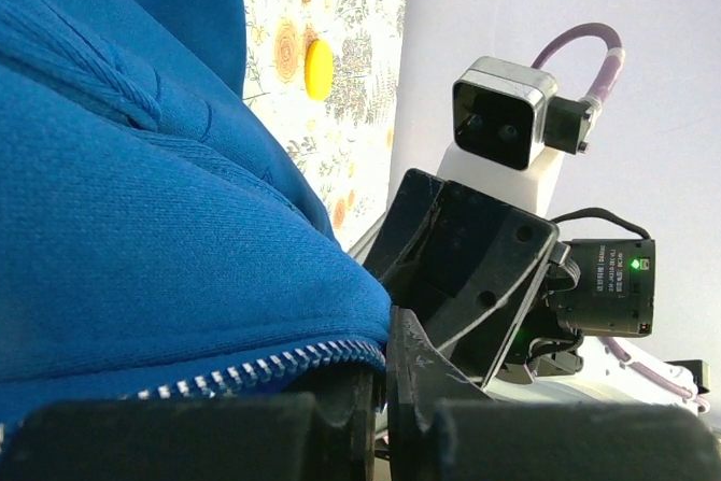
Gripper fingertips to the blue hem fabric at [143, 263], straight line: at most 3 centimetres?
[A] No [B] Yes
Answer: A
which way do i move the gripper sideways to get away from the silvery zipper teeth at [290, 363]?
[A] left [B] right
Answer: B
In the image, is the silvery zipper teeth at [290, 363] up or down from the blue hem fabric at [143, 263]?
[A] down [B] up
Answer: A
